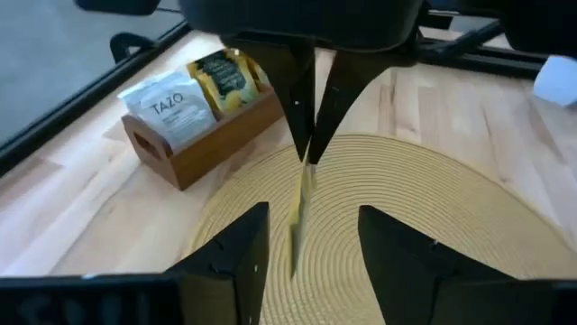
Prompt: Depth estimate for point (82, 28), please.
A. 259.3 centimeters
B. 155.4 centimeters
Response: A.

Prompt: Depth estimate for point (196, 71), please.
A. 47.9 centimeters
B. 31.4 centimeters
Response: B.

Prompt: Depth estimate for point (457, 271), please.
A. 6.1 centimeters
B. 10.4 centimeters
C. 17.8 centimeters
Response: A.

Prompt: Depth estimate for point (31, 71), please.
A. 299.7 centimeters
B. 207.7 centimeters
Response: B.

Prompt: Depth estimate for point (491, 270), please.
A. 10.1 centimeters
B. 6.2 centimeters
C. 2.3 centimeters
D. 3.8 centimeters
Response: B.

